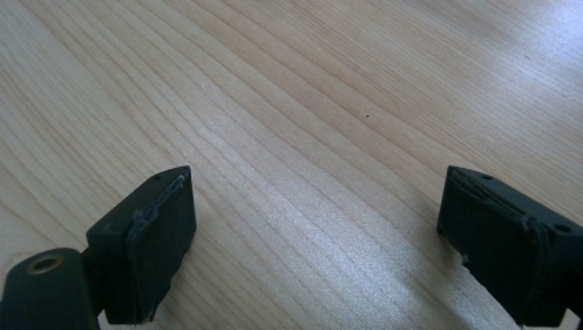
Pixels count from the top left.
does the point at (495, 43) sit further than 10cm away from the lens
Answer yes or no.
yes

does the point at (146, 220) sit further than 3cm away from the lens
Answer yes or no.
yes

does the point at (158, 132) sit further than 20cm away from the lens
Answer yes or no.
no

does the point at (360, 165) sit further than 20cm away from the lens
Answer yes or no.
no

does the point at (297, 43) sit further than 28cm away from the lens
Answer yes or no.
no

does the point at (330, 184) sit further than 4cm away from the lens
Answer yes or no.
yes

